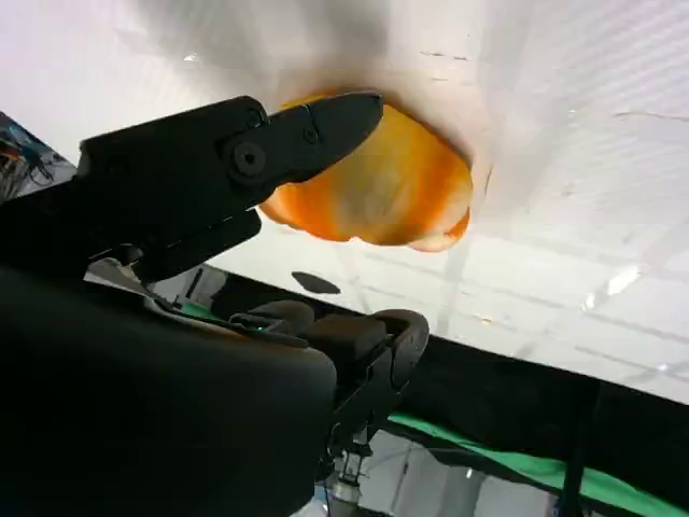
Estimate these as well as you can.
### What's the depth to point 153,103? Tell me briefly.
8.7 in or so.

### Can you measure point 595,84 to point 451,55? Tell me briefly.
Around 1.7 in.

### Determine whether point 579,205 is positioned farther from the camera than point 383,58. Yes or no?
yes

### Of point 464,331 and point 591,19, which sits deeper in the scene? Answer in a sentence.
It's point 464,331.

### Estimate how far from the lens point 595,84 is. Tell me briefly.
Roughly 4.9 in from the viewpoint.

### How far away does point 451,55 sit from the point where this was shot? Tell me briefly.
5.2 in.

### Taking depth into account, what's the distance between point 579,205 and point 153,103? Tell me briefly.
Somewhere around 8.4 in.

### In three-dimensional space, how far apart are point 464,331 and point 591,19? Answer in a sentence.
I get 14.2 in.

